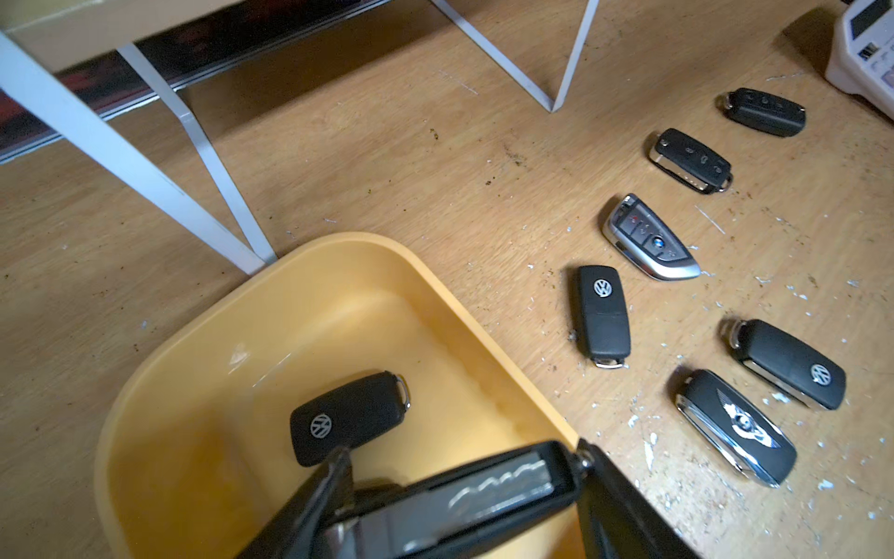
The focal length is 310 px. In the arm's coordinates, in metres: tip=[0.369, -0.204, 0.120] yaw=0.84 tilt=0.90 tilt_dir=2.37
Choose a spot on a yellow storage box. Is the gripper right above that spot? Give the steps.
Yellow storage box: at (338, 239)
Where the gripper would land: (458, 459)
Offset right in the picture ≈ -0.065 m
Offset up in the picture ≈ 0.101 m
Picture right, in the arm's axes = (cos(yaw), sin(yaw)) = (cos(0.84), sin(0.84)) = (0.667, 0.745)
Picture up, in the arm's axes = (-sin(yaw), cos(yaw)) = (-0.745, 0.667)
Move = offset right × picture right + offset up × picture up = -0.065 × (0.667, 0.745) + 0.101 × (-0.745, 0.667) = (-0.119, 0.019) m
New position = tip + move = (0.369, -0.204) + (-0.119, 0.019) = (0.250, -0.185) m
Length of the move = √((-0.119)² + 0.019²) = 0.121 m
Lined up (within 0.02 m)? 0.121 ≥ 0.02, so no
